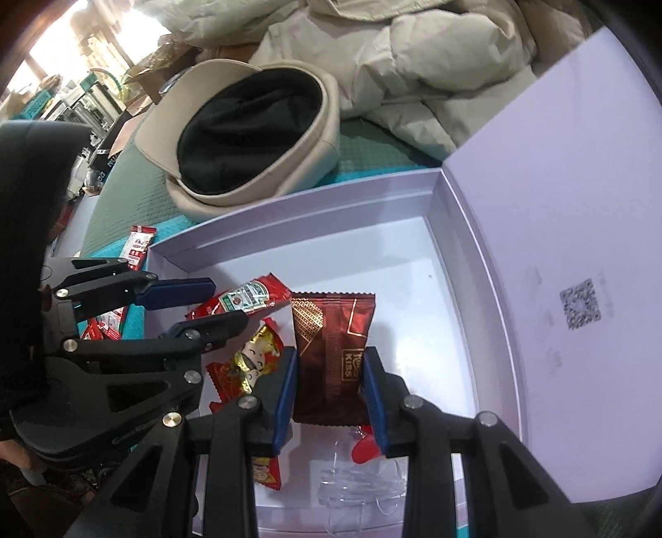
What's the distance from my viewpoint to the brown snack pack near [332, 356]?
Roughly 0.113 m from the viewpoint.
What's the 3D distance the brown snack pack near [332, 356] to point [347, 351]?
About 0.008 m.
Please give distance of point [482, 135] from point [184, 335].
Best guess: 0.193 m.
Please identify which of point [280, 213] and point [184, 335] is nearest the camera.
Looks like point [184, 335].
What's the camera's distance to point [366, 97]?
The camera is 0.188 m from point [366, 97].
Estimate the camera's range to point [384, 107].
About 0.200 m.
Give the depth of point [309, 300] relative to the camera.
Estimated at 0.119 m.
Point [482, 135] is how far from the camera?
The depth is 0.113 m.
